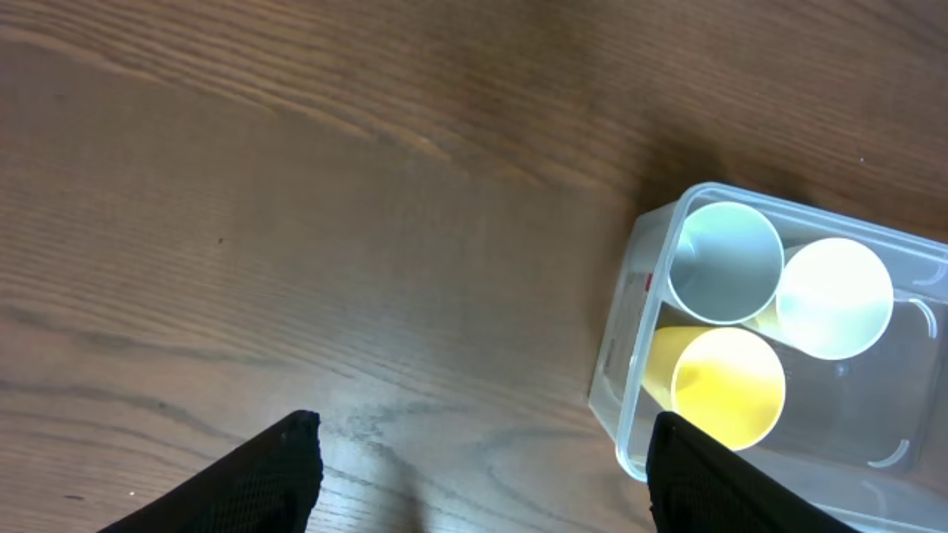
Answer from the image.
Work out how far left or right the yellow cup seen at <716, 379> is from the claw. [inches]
right 6.4 in
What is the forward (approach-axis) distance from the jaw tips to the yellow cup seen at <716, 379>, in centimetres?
19.0 cm
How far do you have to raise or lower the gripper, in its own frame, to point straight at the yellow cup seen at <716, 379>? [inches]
down 5.6 in
